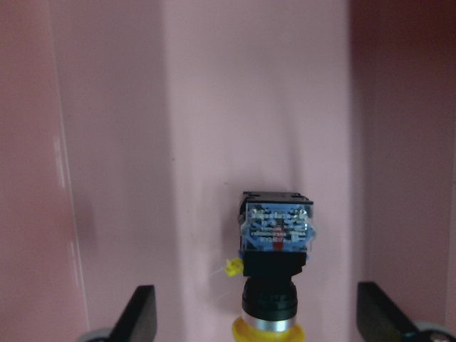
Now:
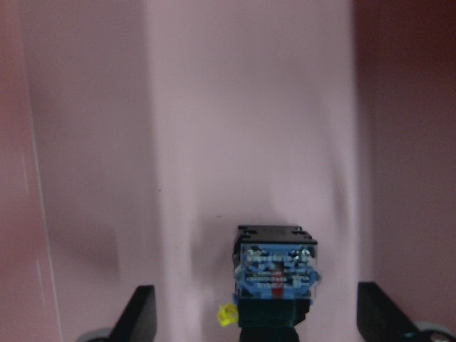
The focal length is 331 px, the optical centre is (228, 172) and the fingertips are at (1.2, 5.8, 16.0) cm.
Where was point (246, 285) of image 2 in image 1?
[251, 239]
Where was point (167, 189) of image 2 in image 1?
[179, 159]
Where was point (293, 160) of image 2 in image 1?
[292, 134]
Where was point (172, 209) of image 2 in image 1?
[184, 177]
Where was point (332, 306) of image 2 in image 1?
[326, 264]
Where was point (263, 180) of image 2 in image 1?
[266, 152]
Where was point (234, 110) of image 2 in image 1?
[241, 88]
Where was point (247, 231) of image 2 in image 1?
[251, 195]
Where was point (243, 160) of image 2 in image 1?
[248, 133]
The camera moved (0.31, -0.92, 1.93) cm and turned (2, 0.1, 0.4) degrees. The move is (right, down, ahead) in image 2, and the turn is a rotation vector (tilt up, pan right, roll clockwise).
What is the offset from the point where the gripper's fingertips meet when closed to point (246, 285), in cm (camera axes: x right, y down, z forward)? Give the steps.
In image 1: (251, 239)
Lens distortion: small
Corrected for the turn = (251, 239) rotated by (-2, -0.1, -0.4) degrees = (251, 251)
Disparity in y = 251 - 285 = -34 px
Pixels from centre = 251 - 172 = 79 px
Depth = (focal length * move down - pixels from centre * move ahead) / disparity = (331 * (-0.92) - 79 * 1.93) / (-34) = (-304.52 - 152.47) / (-34) = -456.99 / (-34) = 13.4 cm
Right of the camera = (x - centre x) * depth / focal length = (246 - 228) * 13.4 / 331 = 0.7 cm
Down from the camera = (y - centre y) * depth / focal length = (285 - 172) * 13.4 / 331 = 4.6 cm
Offset = (right, down, depth) - fingertips = (0.7, 4.6, 13.4) - (1.2, 5.8, 16.0) = (-0.5, -1.2, -2.6) cm
Between the fingers? maybe
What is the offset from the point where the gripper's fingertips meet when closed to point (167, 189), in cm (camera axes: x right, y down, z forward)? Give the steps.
In image 1: (179, 159)
Lens distortion: small
Corrected for the turn = (179, 159) rotated by (-2, -0.1, -0.4) degrees = (178, 171)
Disparity in y = 171 - 189 = -18 px
Pixels from centre = 171 - 172 = -1 px
Depth = (focal length * move down - pixels from centre * move ahead) / disparity = (331 * (-0.92) - (-1) * 1.93) / (-18) = (-304.52 - (-1.93)) / (-18) = -302.59 / (-18) = 16.8 cm
Right of the camera = (x - centre x) * depth / focal length = (167 - 228) * 16.8 / 331 = -3.1 cm
Down from the camera = (y - centre y) * depth / focal length = (189 - 172) * 16.8 / 331 = 0.9 cm
Offset = (right, down, depth) - fingertips = (-3.1, 0.9, 16.8) - (1.2, 5.8, 16.0) = (-4.3, -4.9, 0.8) cm
Between the fingers? no
